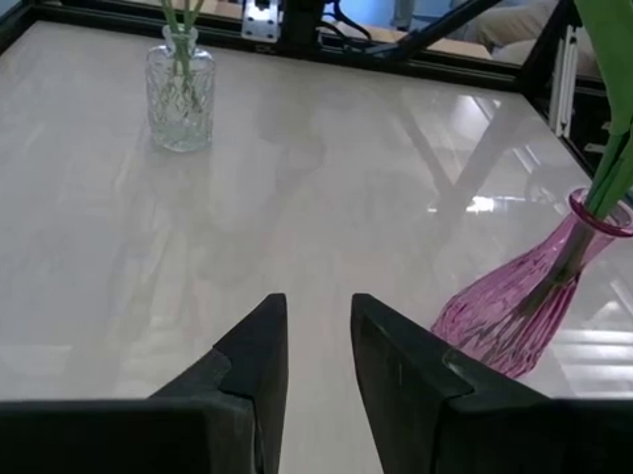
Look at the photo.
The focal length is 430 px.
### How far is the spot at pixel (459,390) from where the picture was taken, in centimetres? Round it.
6 centimetres.

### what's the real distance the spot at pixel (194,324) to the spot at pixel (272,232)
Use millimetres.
115 millimetres.

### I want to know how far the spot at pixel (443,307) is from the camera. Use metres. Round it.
0.33 metres.

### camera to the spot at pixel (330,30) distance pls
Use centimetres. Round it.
66 centimetres.

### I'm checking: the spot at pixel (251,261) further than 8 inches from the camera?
Yes.

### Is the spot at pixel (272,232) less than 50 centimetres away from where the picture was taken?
Yes.

